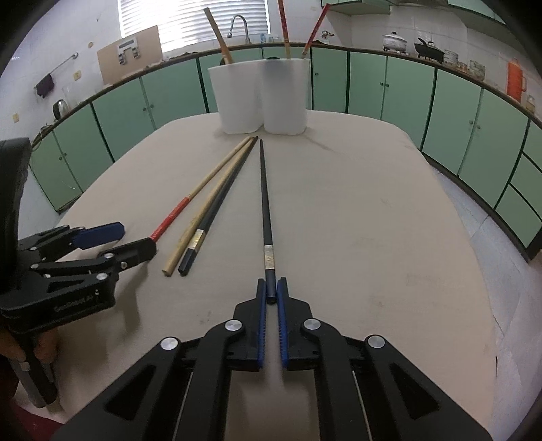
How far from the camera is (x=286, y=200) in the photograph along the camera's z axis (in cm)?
18.6

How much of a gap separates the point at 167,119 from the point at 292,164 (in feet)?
5.03

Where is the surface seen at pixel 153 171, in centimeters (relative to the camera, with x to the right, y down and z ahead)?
(-17.2, -8.7, 26.2)

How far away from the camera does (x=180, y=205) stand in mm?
190

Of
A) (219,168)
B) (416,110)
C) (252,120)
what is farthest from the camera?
(416,110)

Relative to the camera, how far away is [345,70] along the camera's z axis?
146.6 centimetres

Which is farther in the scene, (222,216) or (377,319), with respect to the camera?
(222,216)

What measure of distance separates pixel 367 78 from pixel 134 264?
6.803ft

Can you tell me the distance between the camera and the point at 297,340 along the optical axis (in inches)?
2.81

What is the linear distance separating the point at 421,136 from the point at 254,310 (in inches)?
67.97

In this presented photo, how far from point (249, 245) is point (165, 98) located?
1.59m

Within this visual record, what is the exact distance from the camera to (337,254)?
0.14 metres

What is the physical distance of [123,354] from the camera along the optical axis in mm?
96

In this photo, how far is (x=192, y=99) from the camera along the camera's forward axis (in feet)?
4.11

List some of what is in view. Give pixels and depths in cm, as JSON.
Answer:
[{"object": "table", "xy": [389, 220], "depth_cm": 15.9}, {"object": "black chopstick", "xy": [264, 203], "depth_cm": 18.1}, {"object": "white twin-cup holder", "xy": [258, 98], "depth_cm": 27.0}]

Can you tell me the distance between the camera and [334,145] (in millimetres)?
263

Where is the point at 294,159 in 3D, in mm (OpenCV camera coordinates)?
(29, -86, 238)

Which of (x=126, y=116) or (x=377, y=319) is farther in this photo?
(x=126, y=116)
